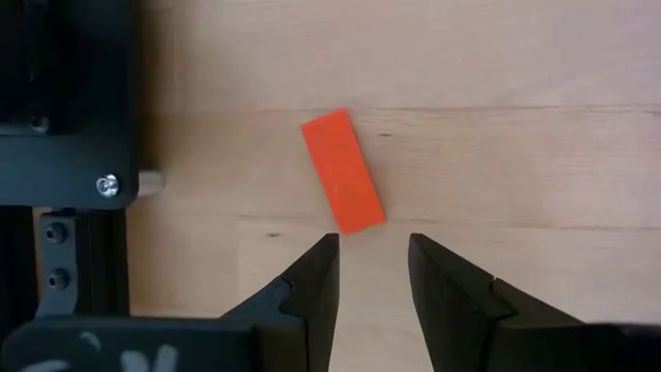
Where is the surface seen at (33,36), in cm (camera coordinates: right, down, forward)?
(-10.4, -5.3, 11.5)

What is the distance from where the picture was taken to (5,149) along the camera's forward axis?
0.138 metres

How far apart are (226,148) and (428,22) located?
102 mm

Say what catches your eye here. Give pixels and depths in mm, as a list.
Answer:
- small red eraser (343,171): 142 mm
- black frame rail (62,124): 135 mm

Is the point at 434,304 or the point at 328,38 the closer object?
the point at 434,304

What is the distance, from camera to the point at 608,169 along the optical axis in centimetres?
12.9

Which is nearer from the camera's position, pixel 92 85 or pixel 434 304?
pixel 434 304

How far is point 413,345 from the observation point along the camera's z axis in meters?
0.147

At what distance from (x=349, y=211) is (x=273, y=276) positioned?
1.89 inches

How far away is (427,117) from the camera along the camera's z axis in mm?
139

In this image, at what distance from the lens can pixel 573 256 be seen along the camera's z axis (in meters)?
0.134

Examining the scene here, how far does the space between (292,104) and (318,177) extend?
34 millimetres

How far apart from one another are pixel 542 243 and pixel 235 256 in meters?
0.133

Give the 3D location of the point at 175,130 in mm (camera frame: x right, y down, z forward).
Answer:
(-75, -28, 157)

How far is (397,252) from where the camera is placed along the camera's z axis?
5.71 inches

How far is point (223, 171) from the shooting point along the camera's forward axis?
0.155m

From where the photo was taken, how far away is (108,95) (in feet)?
0.444
